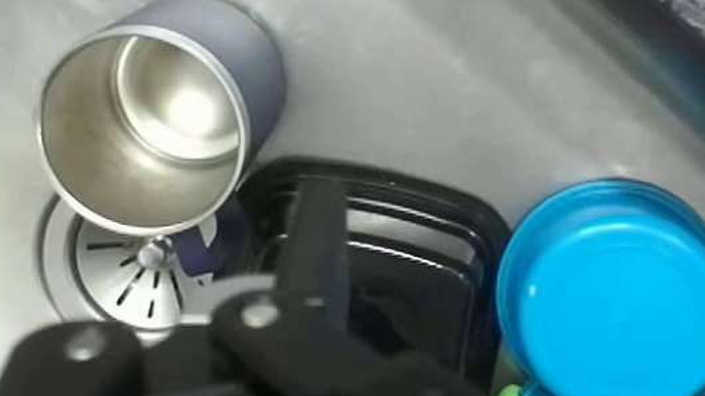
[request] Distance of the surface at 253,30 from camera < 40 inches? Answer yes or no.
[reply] yes
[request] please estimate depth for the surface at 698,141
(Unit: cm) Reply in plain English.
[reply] From the lens, the surface at 698,141 is about 47.5 centimeters away.
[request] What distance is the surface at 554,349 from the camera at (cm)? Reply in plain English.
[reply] In this image, the depth of the surface at 554,349 is roughly 46.7 centimeters.
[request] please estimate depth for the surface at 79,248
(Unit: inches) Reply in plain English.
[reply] The surface at 79,248 is at a depth of 20.7 inches.
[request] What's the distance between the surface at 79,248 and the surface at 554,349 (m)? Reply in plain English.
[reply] A string stretched from the surface at 79,248 to the surface at 554,349 would measure 0.247 meters.
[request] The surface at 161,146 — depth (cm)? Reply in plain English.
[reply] The range from the camera to the surface at 161,146 is 50.4 centimeters.
